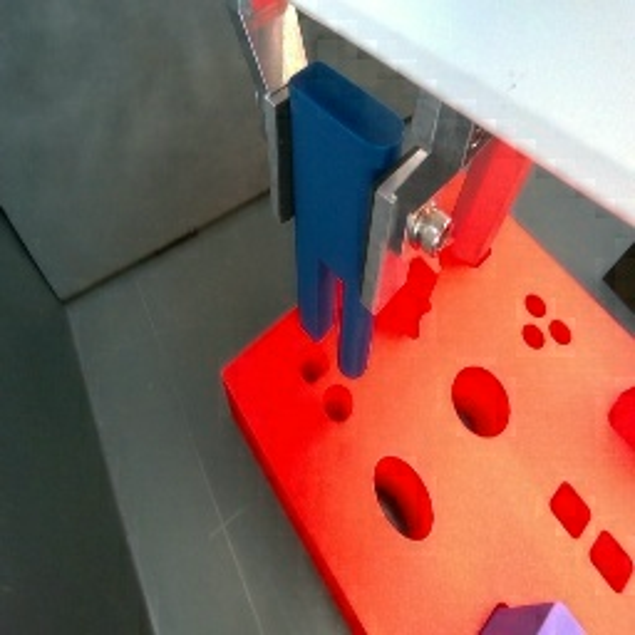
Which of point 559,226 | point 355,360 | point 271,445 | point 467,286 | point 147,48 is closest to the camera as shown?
point 355,360

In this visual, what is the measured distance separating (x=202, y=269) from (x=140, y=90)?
11.3 cm

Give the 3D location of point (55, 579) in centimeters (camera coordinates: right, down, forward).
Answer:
(-11.6, 8.9, 17.6)

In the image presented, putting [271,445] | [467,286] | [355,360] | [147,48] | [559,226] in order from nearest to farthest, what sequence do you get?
[355,360] → [271,445] → [467,286] → [147,48] → [559,226]

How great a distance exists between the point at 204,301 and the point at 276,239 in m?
0.08

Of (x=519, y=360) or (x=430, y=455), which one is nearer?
(x=430, y=455)

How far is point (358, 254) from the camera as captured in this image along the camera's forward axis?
13.8cm

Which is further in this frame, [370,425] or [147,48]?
[147,48]

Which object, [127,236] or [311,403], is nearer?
[311,403]

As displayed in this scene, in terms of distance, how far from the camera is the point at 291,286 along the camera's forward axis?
0.32 metres

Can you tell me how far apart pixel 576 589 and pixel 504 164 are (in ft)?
0.57

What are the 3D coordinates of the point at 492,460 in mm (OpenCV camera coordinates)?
(104, 60, 221)

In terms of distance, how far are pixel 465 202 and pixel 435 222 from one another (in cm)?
16.7

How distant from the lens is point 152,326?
302mm

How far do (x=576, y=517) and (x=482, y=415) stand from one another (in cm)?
6.5

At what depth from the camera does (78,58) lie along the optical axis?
279mm

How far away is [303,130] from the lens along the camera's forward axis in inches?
4.97

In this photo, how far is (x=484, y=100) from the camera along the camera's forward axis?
0.07 meters

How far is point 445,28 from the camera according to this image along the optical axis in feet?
0.24

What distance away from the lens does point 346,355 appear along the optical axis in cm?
18.0

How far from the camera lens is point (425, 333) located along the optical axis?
25.3 centimetres

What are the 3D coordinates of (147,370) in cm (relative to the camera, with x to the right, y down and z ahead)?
(-12.0, 2.8, 28.6)

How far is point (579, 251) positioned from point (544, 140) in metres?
0.35
